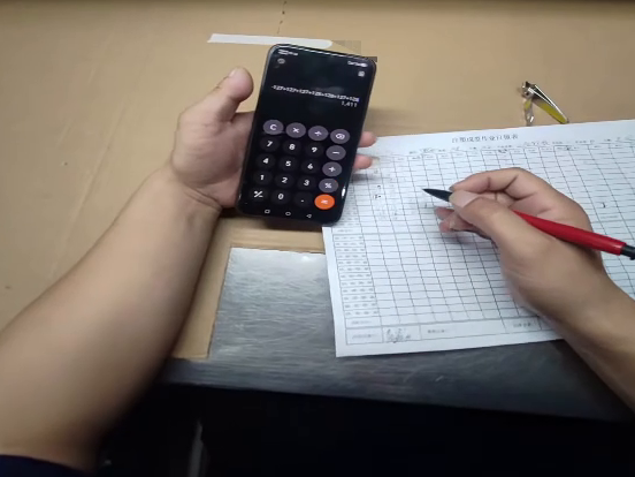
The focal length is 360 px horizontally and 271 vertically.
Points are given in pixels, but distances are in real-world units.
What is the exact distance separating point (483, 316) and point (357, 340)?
3.62 inches

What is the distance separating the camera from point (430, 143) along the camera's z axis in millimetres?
296

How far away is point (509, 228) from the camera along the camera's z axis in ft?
0.65

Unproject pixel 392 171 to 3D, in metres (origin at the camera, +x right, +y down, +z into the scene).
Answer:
(0.064, -0.075, 0.300)

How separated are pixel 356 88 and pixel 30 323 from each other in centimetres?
27.6

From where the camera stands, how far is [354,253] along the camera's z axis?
0.904ft

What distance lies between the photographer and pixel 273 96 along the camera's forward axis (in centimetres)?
23.2

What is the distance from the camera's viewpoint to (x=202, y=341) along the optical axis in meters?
0.30

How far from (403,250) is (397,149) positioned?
113 mm

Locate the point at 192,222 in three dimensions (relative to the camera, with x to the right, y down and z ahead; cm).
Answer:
(-8.6, -1.6, 25.6)

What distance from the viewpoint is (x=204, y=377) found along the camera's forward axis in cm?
29.6

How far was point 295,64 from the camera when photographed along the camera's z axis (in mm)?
223

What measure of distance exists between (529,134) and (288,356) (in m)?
0.30

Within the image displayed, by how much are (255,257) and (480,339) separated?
174 mm

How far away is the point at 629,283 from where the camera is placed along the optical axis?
276 millimetres

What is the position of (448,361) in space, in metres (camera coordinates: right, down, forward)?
(0.092, 0.109, 0.287)

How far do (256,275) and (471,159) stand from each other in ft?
0.71

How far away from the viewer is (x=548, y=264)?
0.20 m
